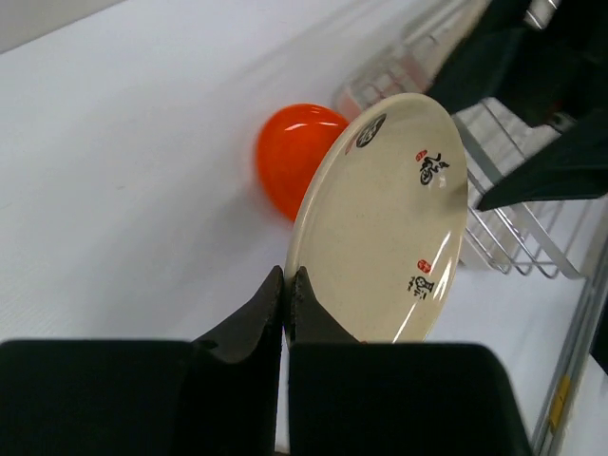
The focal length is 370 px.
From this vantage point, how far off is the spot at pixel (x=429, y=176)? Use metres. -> 0.208 metres.
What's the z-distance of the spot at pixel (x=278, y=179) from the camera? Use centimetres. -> 39.1 centimetres.
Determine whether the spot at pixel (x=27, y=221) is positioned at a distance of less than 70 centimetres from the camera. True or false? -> True.
